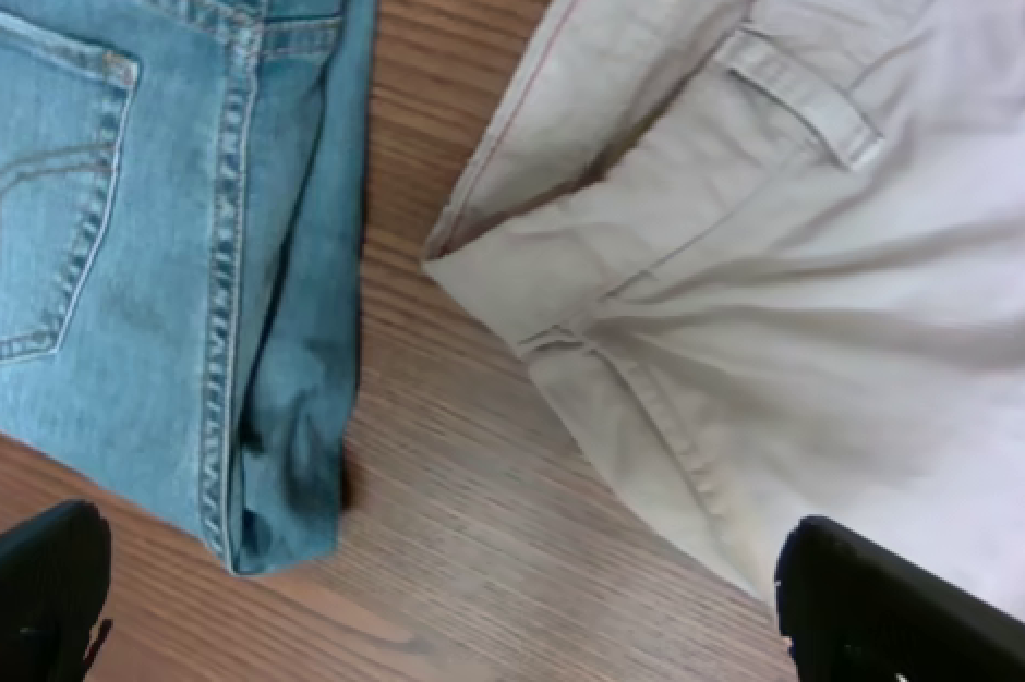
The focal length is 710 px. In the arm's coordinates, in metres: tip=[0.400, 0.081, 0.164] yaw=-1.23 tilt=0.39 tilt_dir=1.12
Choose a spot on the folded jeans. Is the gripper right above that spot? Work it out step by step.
Folded jeans: at (99, 181)
Where the gripper would land: (578, 305)
Gap right in the picture ≈ -0.168 m
Gap up in the picture ≈ 0.043 m
Picture right, in the arm's axes = (cos(yaw), sin(yaw)) = (cos(-1.23), sin(-1.23)) = (0.334, -0.942)
Picture up, in the arm's axes = (-sin(yaw), cos(yaw)) = (0.942, 0.334)
Move = gap right · picture right + gap up · picture up = -0.168 · (0.334, -0.942) + 0.043 · (0.942, 0.334) = (-0.016, 0.173) m
Goal = tip + move = (0.400, 0.081) + (-0.016, 0.173) = (0.384, 0.254) m
Length of the move = √((-0.016)² + 0.173²) = 0.174 m
Lined up (within 0.02 m)? 0.174 ≥ 0.02, so no
